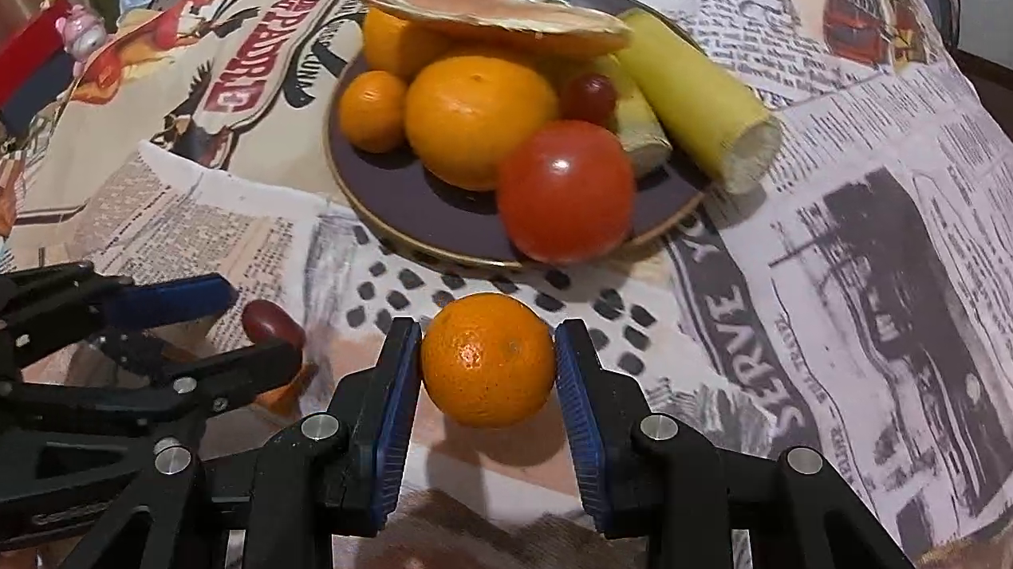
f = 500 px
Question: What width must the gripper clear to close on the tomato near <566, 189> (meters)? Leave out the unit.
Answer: 0.045

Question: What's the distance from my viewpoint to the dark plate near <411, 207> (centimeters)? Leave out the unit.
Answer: 20.5

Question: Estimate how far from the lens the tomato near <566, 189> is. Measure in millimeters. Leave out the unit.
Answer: 151

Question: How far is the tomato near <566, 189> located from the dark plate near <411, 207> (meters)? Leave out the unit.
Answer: 0.078

